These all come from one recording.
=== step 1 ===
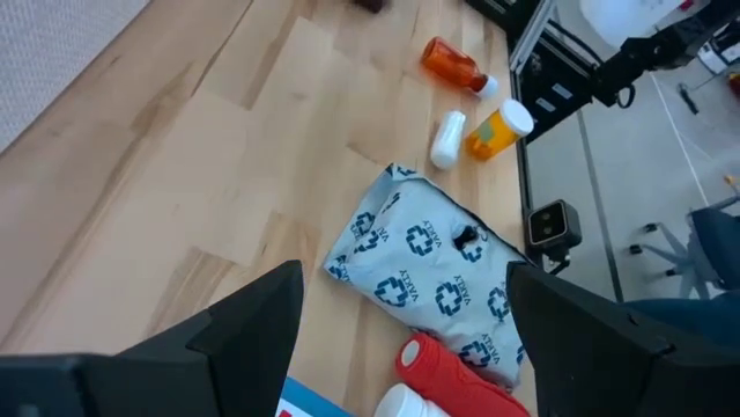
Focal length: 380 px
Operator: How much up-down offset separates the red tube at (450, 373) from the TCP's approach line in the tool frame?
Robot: down: 15 cm
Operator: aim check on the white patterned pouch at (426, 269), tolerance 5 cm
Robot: nope
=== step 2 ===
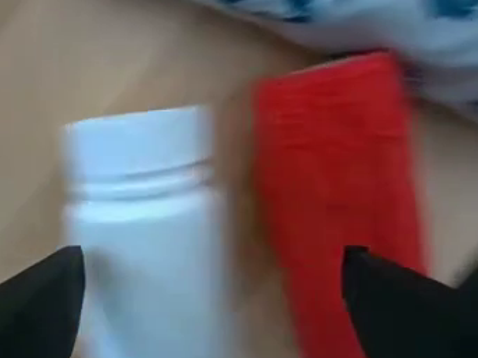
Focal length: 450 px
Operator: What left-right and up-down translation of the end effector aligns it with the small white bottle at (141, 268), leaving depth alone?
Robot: left: 2 cm; down: 1 cm
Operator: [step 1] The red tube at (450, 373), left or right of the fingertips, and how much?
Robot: right: 5 cm
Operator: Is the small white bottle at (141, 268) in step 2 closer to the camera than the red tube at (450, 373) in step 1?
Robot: yep
